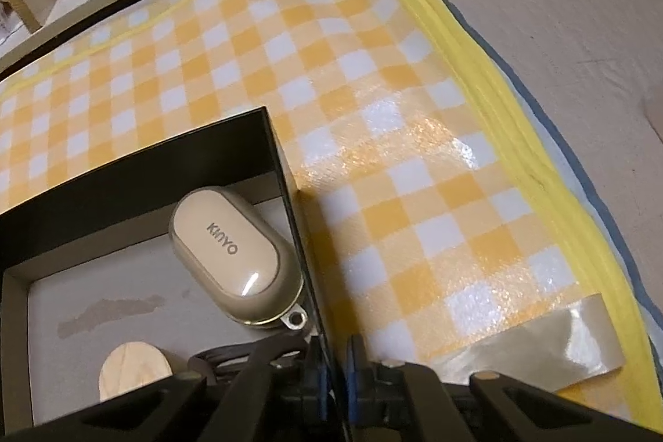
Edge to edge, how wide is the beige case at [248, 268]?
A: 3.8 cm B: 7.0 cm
A

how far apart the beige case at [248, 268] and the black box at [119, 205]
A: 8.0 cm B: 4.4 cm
A

